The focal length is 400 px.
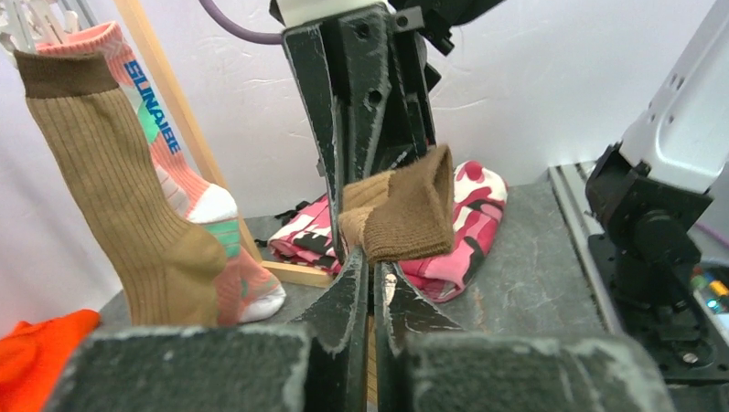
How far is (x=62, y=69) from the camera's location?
0.906 ft

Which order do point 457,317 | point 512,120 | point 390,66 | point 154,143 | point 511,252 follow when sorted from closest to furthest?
1. point 390,66
2. point 154,143
3. point 457,317
4. point 511,252
5. point 512,120

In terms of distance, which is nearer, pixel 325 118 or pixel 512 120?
pixel 325 118

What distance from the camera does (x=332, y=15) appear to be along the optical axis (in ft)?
0.666

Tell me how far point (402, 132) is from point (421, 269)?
0.261 meters

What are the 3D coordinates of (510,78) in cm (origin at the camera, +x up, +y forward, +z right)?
(19.5, 59.3, 22.3)

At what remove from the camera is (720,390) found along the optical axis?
292 mm

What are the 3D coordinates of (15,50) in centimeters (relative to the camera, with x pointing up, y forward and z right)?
(9.7, 25.2, -21.7)

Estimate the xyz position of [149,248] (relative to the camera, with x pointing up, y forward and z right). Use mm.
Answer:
(-34, 321, -172)

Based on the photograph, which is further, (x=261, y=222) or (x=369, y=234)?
(x=261, y=222)

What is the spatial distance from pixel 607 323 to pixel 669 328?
49mm

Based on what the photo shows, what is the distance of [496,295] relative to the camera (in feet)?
1.443

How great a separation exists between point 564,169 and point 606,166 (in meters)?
0.306

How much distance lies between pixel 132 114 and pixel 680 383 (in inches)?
19.38

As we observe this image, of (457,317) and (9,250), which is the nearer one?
(457,317)

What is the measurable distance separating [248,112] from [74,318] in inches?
16.25

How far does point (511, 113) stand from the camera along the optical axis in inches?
24.40

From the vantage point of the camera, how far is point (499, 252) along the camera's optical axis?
19.69 inches

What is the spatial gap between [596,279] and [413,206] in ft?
1.211

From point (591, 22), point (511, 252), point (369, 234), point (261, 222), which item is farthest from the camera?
point (261, 222)

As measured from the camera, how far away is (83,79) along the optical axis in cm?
28.9

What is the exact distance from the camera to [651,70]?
54.7 cm

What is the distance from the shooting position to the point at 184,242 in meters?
0.347
